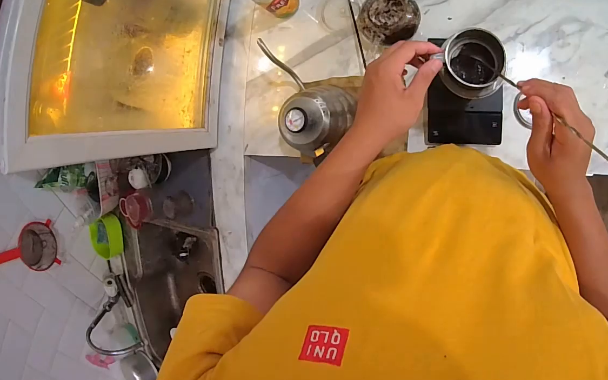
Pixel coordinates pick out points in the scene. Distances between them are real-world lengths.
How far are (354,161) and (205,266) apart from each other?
2.628ft

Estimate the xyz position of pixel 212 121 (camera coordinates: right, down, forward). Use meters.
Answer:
(-0.195, -0.136, 0.663)

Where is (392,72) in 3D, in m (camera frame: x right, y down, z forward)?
(0.095, -0.131, 0.345)

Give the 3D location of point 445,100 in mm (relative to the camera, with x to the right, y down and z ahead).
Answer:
(477, -308, 1039)

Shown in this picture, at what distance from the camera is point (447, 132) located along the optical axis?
1097 millimetres

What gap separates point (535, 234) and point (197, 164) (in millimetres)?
663

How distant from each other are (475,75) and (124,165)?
829 millimetres

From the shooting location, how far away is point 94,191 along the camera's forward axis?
802 millimetres

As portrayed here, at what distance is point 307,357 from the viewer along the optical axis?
186 mm

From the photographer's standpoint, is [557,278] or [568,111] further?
[568,111]

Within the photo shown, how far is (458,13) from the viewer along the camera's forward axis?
1.593 feet

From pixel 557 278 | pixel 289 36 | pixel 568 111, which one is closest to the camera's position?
pixel 557 278

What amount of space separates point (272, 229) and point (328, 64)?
13.47 inches

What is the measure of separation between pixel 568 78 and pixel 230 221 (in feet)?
2.45

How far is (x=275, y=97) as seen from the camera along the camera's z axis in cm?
65.0

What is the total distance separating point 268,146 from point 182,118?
185 millimetres

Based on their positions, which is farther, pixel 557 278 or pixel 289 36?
pixel 289 36

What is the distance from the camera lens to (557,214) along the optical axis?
0.928ft

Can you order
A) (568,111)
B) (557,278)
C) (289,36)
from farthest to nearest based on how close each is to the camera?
1. (289,36)
2. (568,111)
3. (557,278)

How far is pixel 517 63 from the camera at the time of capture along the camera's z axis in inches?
18.01

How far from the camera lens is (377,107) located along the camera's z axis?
1.164 ft

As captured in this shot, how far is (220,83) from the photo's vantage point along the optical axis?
677 mm
